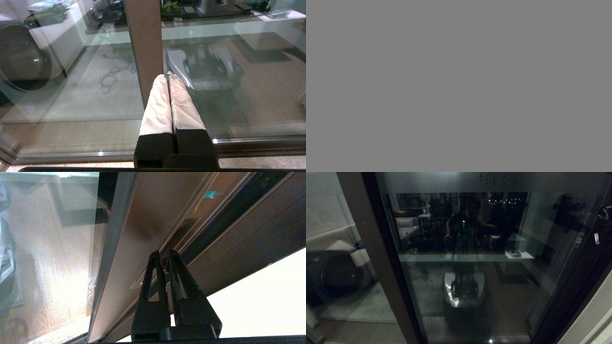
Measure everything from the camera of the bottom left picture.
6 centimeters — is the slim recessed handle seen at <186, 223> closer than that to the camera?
No
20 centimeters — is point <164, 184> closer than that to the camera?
Yes
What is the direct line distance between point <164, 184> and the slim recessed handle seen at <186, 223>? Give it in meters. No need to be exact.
0.04 meters
